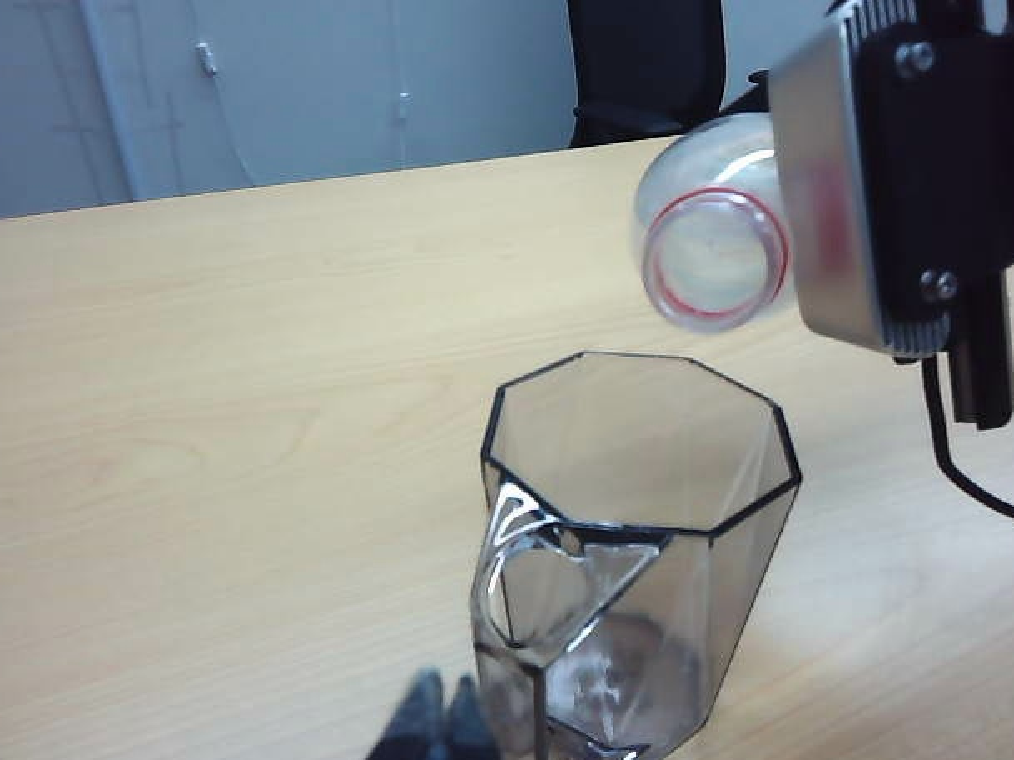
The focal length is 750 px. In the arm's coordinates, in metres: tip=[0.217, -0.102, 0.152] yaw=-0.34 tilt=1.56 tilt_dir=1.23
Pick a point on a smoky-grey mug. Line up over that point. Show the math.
Smoky-grey mug: at (640, 550)
Where the gripper would land: below the image
Error right in the image ~ 0.033 m
Error up in the image ~ 0.059 m
Image right, in the arm's axes = (cos(yaw), sin(yaw)) = (cos(-0.34), sin(-0.34)) = (0.943, -0.333)
Image up, in the arm's axes = (-sin(yaw), cos(yaw)) = (0.333, 0.943)
Move = error right * image right + error up * image up = 0.033 * (0.943, -0.333) + 0.059 * (0.333, 0.943) = (0.051, 0.045) m
New position = tip + move = (0.217, -0.102) + (0.051, 0.045) = (0.268, -0.057) m
Distance to move = sqrt(0.051**2 + 0.045**2) = 0.068 m
Already lined up (within 0.02 m)? 0.068 >= 0.02, so no
